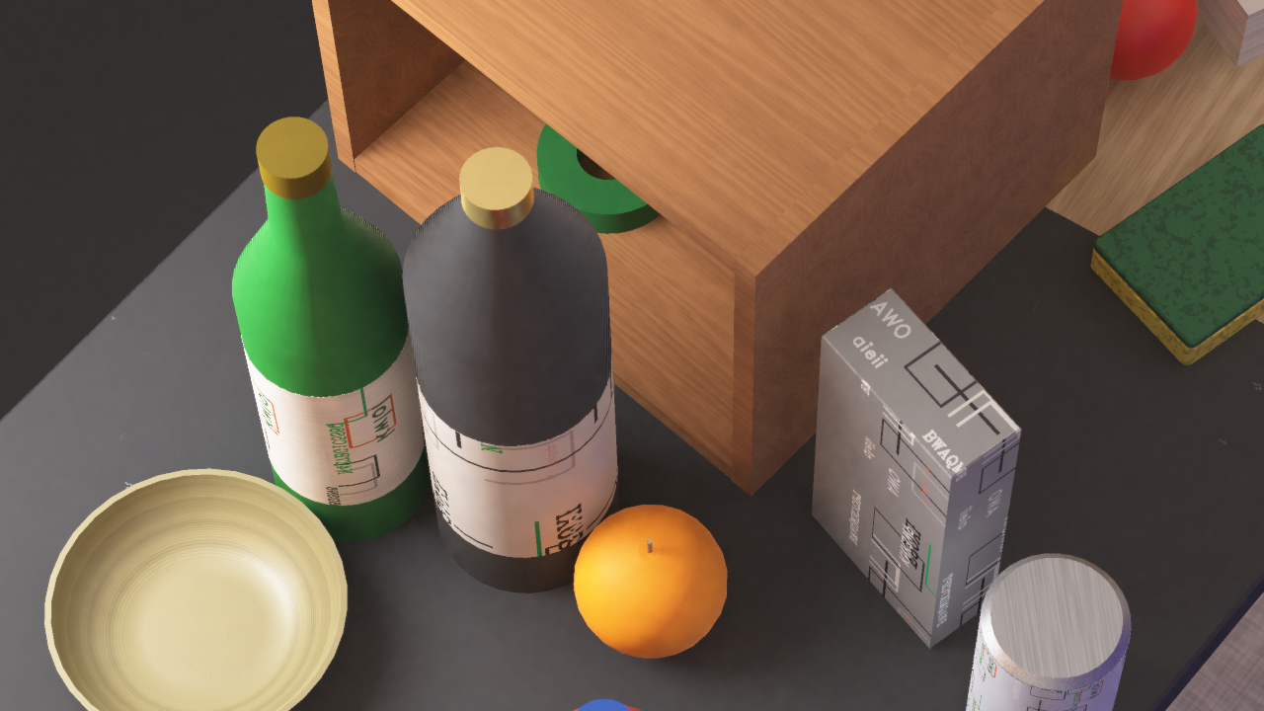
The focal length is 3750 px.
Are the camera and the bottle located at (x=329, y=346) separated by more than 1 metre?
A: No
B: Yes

B

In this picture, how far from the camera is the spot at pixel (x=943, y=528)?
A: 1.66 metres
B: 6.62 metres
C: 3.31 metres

A

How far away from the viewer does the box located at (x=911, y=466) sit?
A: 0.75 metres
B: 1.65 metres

B

